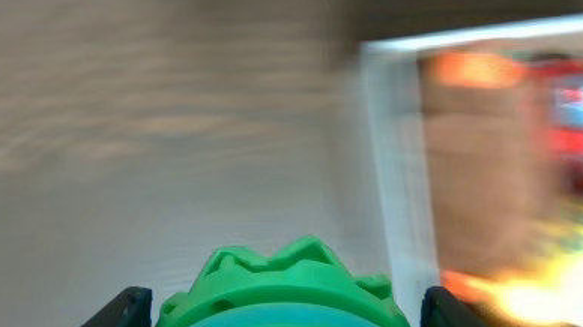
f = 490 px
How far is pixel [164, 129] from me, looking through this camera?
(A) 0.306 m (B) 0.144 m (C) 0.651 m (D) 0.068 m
(A)
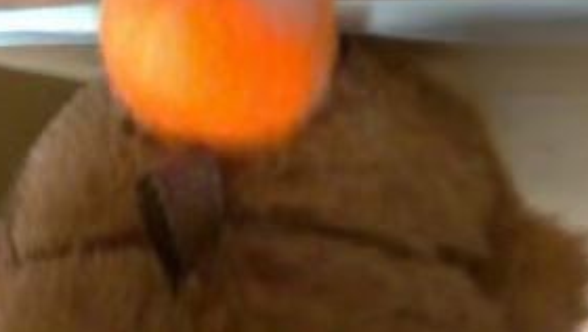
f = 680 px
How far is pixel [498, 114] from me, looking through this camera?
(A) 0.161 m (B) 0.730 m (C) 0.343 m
(A)
